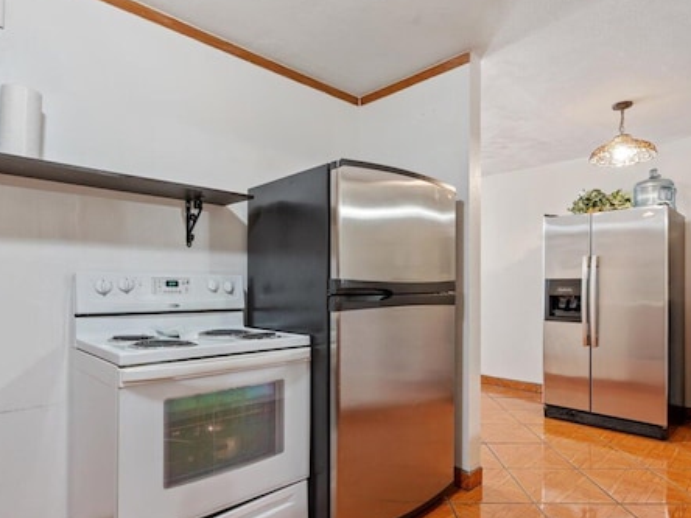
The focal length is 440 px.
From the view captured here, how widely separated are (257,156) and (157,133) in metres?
0.53

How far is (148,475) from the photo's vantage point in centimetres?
140

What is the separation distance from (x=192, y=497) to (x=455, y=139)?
2.14m

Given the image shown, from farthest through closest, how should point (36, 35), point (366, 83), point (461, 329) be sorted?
point (366, 83) → point (461, 329) → point (36, 35)

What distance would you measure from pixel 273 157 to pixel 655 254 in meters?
2.83

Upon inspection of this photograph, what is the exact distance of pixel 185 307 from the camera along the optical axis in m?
2.11

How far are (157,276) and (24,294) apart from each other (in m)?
0.49

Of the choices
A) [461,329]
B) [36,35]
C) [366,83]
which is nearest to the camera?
[36,35]

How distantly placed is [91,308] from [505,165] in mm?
4143

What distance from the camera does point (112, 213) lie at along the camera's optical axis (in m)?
2.00

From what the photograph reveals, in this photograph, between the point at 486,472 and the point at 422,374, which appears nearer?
the point at 422,374

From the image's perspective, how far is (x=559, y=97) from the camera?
3.06 meters

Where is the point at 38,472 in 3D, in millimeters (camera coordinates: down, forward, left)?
(846, 1741, 1210)

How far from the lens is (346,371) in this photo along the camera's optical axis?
1795 mm

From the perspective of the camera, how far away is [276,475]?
1.73 m

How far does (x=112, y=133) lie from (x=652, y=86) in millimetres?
3187

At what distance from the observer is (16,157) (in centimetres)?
158

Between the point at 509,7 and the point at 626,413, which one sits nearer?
the point at 509,7

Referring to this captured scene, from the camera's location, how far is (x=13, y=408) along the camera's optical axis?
5.60 ft

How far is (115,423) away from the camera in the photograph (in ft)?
4.45

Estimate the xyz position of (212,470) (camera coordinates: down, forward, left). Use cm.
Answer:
(76, 156, 48)

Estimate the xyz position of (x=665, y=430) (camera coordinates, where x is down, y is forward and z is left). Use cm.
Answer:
(126, 308, -235)
